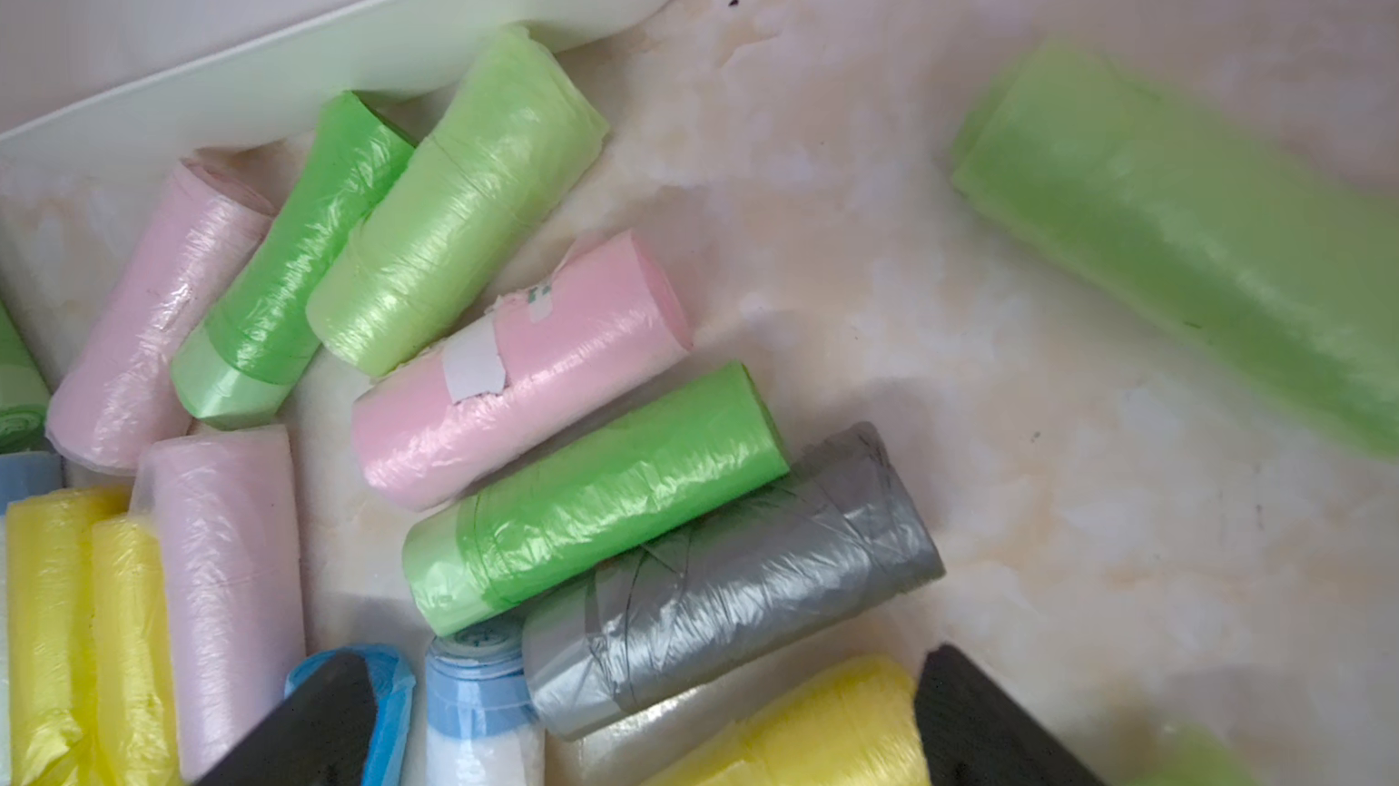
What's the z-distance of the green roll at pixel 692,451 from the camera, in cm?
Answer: 20.6 cm
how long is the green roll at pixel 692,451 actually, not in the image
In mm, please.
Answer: 147 mm
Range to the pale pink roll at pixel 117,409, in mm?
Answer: 274 mm
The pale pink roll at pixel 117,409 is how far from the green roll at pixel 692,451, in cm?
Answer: 26.1 cm
